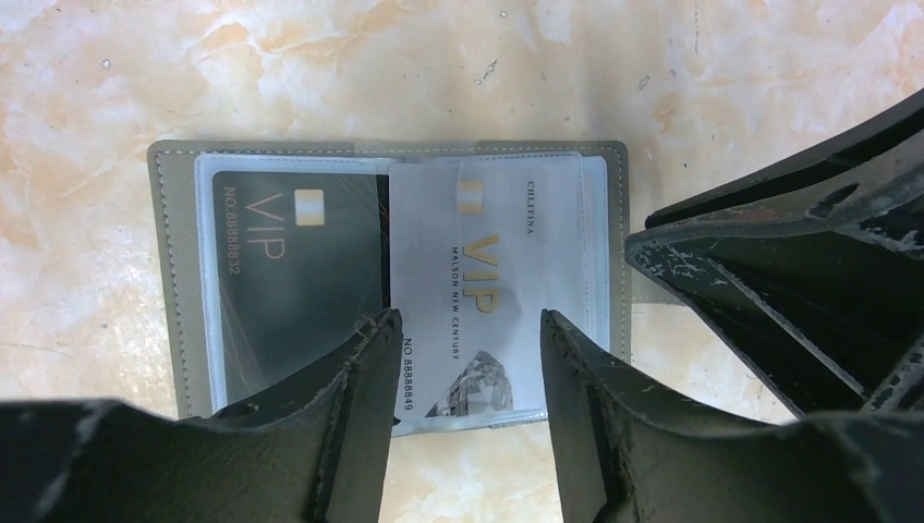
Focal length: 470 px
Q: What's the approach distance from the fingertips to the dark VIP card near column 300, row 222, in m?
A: approximately 0.020 m
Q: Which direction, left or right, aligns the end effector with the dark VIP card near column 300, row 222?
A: left
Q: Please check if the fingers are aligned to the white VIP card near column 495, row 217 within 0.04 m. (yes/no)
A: yes
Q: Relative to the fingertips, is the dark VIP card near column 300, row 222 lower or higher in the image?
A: higher
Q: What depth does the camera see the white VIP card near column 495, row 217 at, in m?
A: approximately 0.157 m
